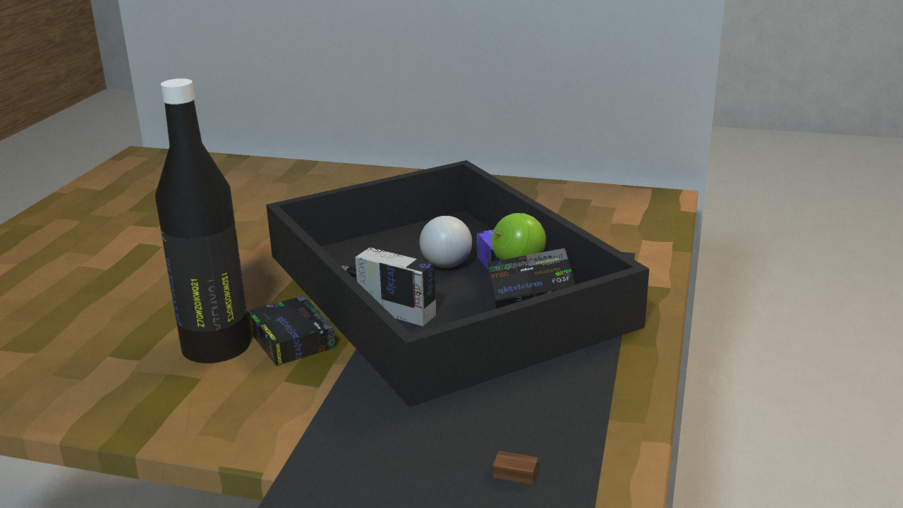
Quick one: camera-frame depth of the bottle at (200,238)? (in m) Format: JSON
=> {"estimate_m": 0.98}
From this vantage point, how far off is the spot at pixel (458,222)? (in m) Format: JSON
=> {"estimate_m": 1.20}
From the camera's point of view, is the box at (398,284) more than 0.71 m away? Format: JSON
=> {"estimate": true}
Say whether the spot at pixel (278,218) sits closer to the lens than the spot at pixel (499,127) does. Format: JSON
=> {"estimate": true}
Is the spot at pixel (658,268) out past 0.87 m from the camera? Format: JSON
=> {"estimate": true}
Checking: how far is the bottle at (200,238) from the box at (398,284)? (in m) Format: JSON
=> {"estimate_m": 0.23}
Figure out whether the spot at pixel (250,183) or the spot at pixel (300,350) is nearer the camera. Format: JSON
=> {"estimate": "spot at pixel (300,350)"}
